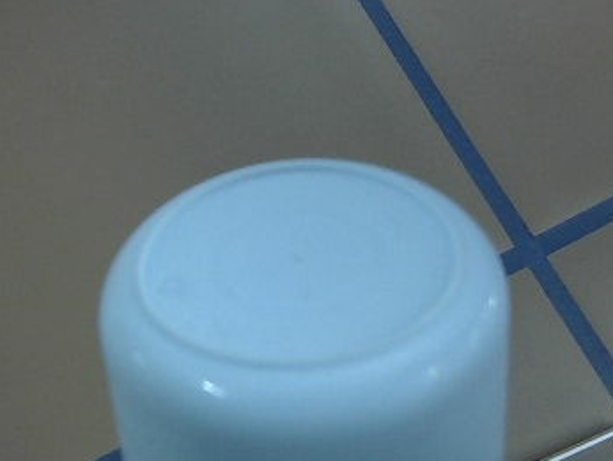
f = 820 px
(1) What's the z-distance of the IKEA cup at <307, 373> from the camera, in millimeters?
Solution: The camera is 93 mm from the IKEA cup at <307, 373>.
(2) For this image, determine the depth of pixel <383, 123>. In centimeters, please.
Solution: The camera is 37 cm from pixel <383, 123>.
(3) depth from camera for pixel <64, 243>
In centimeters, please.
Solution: It's 32 cm away.
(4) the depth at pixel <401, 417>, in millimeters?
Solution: It's about 95 mm away.
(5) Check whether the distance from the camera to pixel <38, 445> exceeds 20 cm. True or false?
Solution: true
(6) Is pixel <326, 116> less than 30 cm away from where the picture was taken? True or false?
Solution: false
